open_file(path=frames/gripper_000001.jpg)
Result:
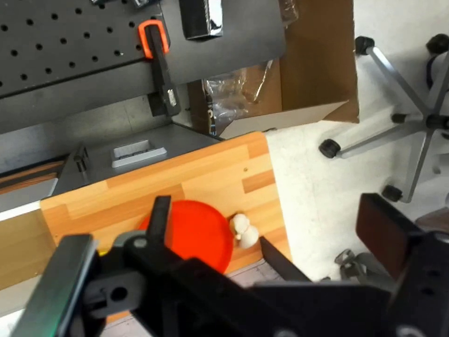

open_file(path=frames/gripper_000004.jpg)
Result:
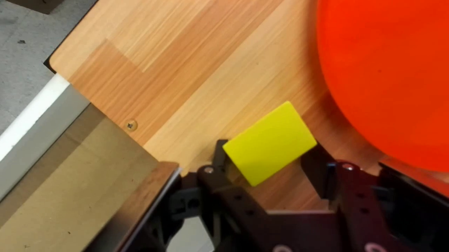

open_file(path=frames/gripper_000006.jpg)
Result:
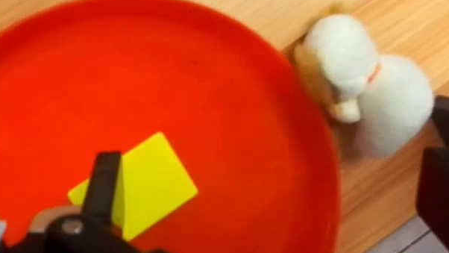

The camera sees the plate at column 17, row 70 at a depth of 219 mm.
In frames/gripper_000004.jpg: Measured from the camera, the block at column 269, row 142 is 148 mm away.
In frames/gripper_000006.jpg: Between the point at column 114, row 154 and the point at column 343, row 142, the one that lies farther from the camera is the point at column 343, row 142.
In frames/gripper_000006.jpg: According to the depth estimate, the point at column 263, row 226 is 256 mm from the camera.
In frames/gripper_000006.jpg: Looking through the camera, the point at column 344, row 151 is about 260 mm away.
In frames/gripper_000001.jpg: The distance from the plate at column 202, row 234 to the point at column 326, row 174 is 842 mm.
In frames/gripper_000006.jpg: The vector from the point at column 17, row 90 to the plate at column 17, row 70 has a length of 8 mm.
